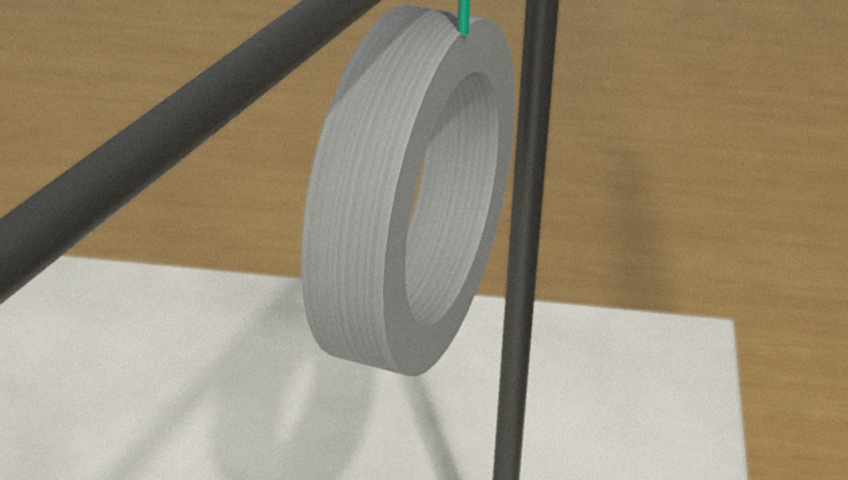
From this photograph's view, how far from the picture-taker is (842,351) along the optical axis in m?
2.286

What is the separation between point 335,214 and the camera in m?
0.389

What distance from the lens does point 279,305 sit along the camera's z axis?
0.791m

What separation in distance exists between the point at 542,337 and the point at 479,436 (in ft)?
0.299

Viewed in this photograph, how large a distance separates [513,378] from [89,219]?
315 millimetres

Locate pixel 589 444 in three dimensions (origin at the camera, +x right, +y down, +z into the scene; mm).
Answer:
(78, 96, 697)

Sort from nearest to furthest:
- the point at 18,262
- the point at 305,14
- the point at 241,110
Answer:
the point at 18,262, the point at 241,110, the point at 305,14

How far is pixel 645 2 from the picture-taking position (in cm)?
351.3

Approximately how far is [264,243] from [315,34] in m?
2.218

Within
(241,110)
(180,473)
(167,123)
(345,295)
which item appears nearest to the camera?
(167,123)

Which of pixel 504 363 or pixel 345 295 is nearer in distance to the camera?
pixel 345 295

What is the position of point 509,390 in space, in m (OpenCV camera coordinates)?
(0.031, 0.055, 0.542)

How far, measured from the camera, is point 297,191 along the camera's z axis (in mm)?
2669

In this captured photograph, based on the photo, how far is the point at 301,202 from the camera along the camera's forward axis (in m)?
2.635

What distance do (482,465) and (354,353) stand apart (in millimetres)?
277

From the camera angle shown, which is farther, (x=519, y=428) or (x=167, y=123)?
(x=519, y=428)

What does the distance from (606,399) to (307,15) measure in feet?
1.488

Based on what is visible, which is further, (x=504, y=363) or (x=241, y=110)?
(x=504, y=363)

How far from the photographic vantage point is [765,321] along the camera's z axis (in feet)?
7.715

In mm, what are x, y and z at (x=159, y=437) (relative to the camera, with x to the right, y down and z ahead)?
(-124, 92, 692)

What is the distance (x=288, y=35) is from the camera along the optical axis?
0.299 m

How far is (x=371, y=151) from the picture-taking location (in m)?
0.386

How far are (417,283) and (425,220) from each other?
0.023 metres
